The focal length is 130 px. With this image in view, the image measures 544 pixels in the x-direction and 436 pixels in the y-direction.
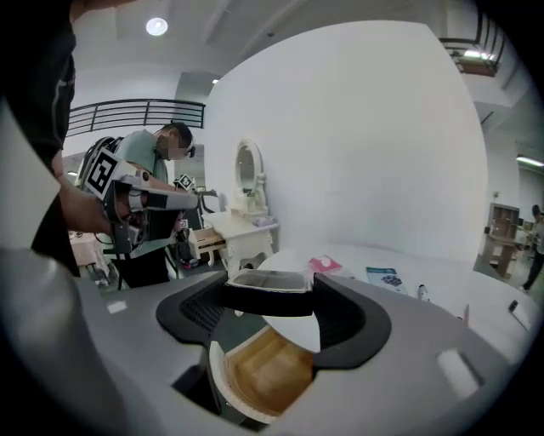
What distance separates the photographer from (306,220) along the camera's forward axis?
844 mm

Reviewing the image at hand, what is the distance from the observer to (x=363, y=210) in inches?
22.01

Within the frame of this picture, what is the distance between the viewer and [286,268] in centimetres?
44.5

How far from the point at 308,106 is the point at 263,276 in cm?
96.8

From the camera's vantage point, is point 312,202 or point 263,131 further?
point 263,131

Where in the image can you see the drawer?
(264, 370)

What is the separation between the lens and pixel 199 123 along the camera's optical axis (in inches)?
112.32

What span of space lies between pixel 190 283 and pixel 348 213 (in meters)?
0.72

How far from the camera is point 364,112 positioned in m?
0.45

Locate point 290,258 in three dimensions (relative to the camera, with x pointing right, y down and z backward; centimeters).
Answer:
(7.8, 18.1, -51.6)

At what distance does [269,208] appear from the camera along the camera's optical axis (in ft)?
3.73

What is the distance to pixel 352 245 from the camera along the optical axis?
575 mm

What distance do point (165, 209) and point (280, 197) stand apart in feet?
2.95

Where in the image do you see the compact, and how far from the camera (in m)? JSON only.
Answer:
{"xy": [268, 282], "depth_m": 0.095}

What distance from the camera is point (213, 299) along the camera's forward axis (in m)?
0.08

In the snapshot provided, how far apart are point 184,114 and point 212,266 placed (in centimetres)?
404.1

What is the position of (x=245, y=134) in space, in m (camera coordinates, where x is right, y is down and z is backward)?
(-0.293, -0.899, -1.282)

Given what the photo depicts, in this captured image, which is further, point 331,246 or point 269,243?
point 269,243

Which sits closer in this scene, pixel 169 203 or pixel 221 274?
pixel 221 274
